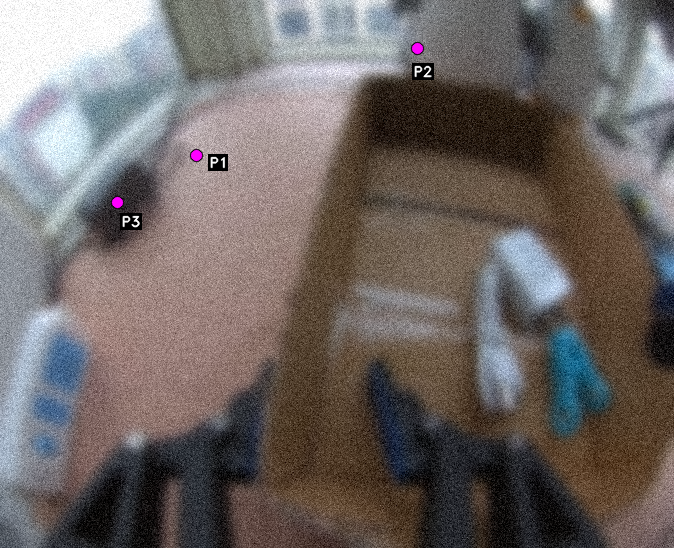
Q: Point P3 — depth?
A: 19.0 cm
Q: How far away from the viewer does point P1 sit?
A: 25.6 cm
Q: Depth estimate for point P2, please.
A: 28.2 cm
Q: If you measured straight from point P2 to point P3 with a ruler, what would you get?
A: 38.2 cm
